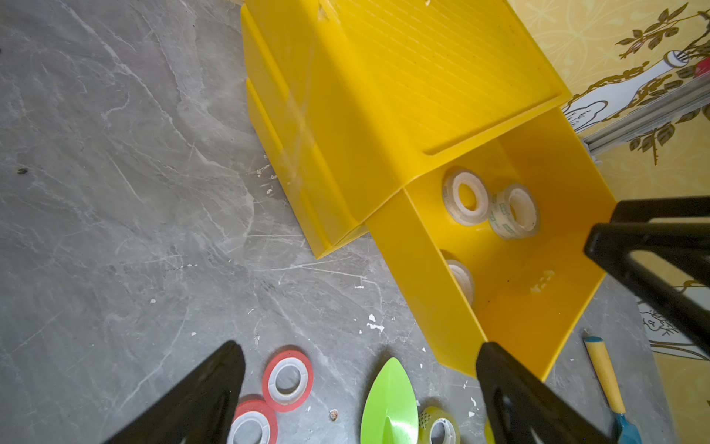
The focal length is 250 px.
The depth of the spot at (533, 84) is 18.7 centimetres.
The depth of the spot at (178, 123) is 30.7 centimetres.
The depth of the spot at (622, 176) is 63.1 centimetres.
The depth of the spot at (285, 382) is 26.4 centimetres.
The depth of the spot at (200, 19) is 36.2 centimetres.
